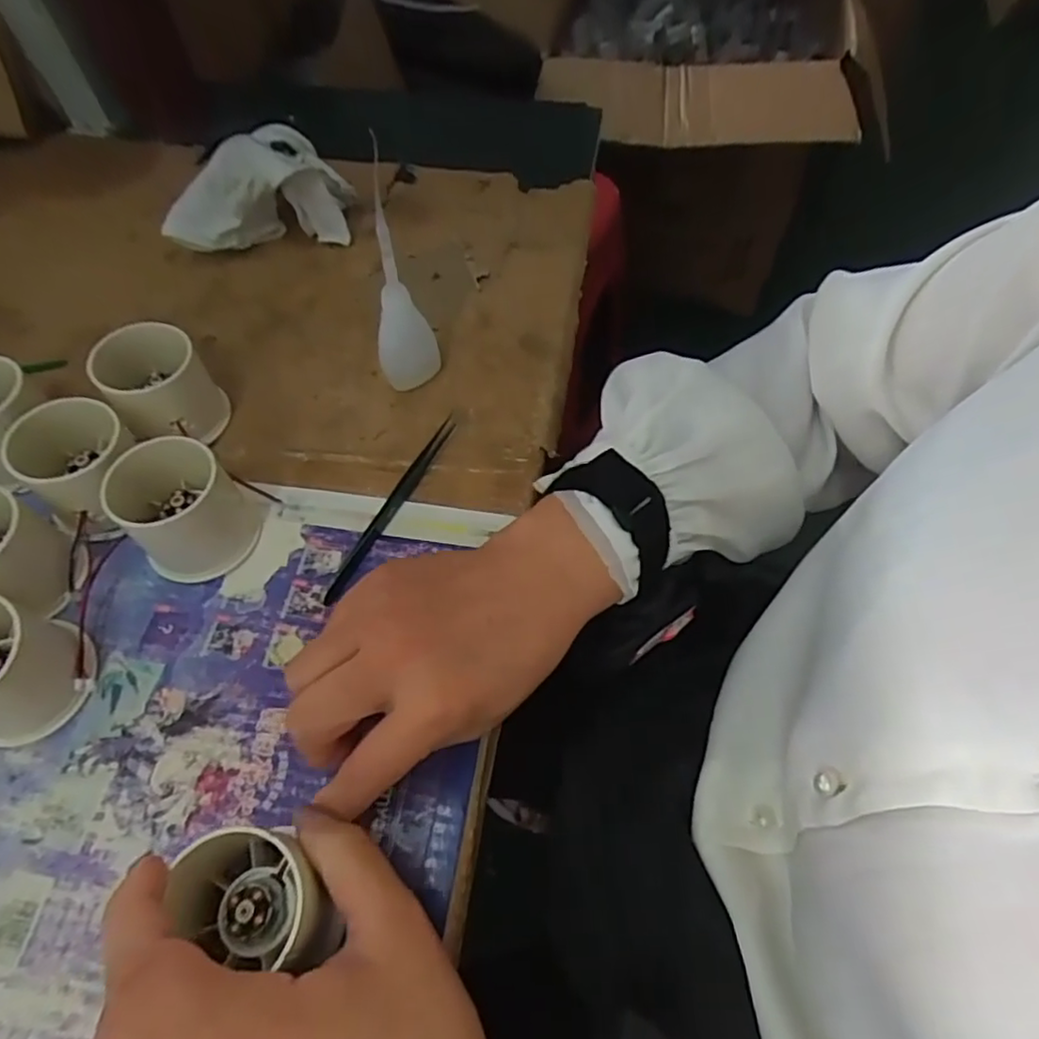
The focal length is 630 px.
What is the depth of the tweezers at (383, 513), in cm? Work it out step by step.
Edges: (453, 417), (323, 605)
Physical span across the line of sight ≈ 12.1 cm
Span in pixels = √((453 - 323)² + (605 - 417)²) = 229 px
Distance = focal length × physical span / span in pixels = 630 × 12.1 / 229 = 33.3 cm
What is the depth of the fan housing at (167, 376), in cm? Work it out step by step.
Edges: (115, 330), (209, 446)
Physical span across the line of sight ≈ 8.3 cm
Span in pixels = √((209 - 115)² + (446 - 330)²) = 149 px
Distance = focal length × physical span / span in pixels = 630 × 8.3 / 149 = 35.1 cm
